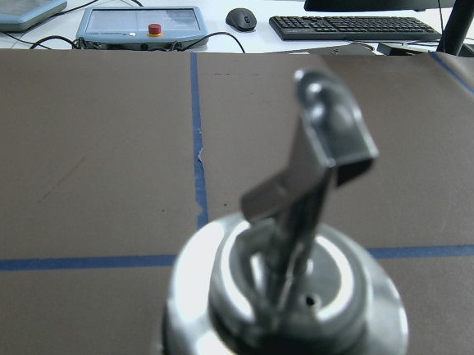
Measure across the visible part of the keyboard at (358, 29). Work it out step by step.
True size ~ 44.5 cm
Edges: (274, 29), (432, 29)
Size in pixels = 432 - 274 = 158 px
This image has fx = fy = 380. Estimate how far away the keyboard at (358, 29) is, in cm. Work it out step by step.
Depth = focal length * true size / size in pixels = 380 * 44.5 / 158 = 107.0 cm
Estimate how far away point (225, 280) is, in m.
0.168
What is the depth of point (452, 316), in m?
0.263
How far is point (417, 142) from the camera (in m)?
0.436
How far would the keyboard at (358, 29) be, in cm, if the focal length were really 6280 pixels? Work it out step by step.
Depth = focal length * true size / size in pixels = 6280 * 44.5 / 158 = 1768.7 cm
